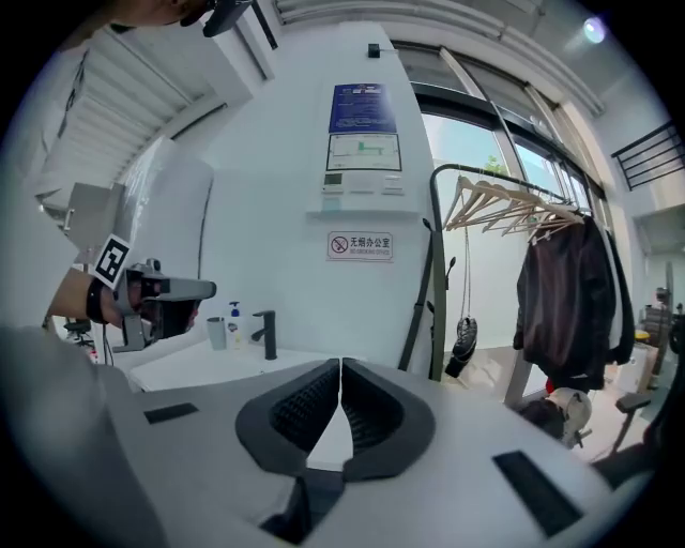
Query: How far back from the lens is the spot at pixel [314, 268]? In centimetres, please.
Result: 61.9 cm
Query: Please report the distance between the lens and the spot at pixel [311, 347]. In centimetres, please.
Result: 60.6 cm
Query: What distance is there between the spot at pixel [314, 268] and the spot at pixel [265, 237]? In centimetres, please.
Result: 26.0 cm
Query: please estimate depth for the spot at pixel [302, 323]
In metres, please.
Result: 0.616 m
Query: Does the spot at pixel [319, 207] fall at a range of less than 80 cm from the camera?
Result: yep
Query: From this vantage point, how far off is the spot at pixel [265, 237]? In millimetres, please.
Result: 642 mm
